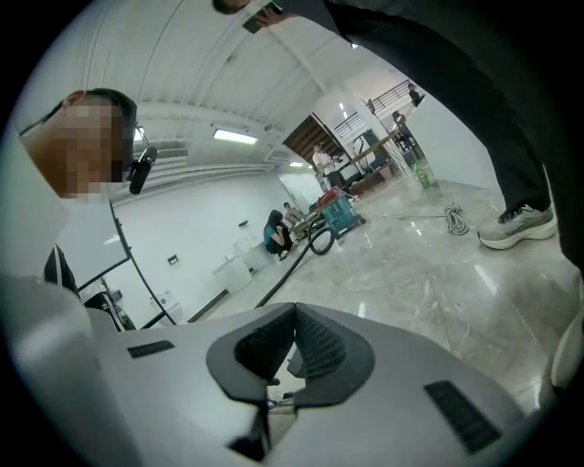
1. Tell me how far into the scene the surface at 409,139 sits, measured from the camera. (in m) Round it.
2.49 metres.
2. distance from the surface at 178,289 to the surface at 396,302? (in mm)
The distance is about 2919 millimetres.
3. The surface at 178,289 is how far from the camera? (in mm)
That's 1902 millimetres.
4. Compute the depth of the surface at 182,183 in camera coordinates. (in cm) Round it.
Estimated at 251 centimetres.
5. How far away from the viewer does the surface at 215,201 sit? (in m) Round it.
I'd say 3.13 metres.
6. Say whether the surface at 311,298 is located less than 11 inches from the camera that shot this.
no
